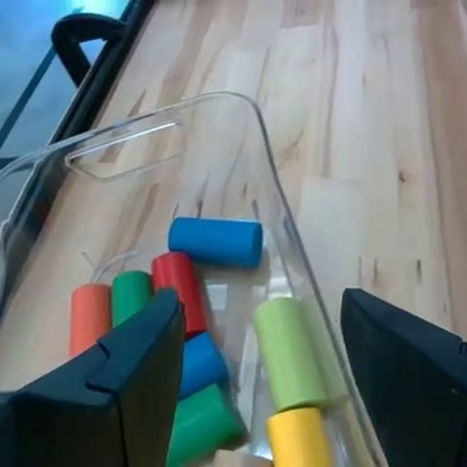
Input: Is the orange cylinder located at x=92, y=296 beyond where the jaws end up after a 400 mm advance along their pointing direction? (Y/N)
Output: N.
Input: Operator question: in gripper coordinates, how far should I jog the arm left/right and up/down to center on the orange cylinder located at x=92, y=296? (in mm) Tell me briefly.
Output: The gripper should go 99 mm left and 78 mm down.
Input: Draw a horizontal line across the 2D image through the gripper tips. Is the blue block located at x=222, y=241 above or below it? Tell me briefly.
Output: In the 2D image, the blue block located at x=222, y=241 is above the gripper tips.
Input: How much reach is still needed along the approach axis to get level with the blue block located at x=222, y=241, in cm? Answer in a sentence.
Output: Along where the gripper points, the separation between its tips and the blue block located at x=222, y=241 is 16.9 cm.
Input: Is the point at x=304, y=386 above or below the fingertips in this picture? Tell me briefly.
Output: In the picture, the point at x=304, y=386 is below the fingertips.
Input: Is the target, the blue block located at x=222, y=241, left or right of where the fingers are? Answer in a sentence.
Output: To line up with the blue block located at x=222, y=241, the gripper must shift left.
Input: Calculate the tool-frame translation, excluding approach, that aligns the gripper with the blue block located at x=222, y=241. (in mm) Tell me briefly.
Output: Move the gripper 12 mm left and 44 mm down.
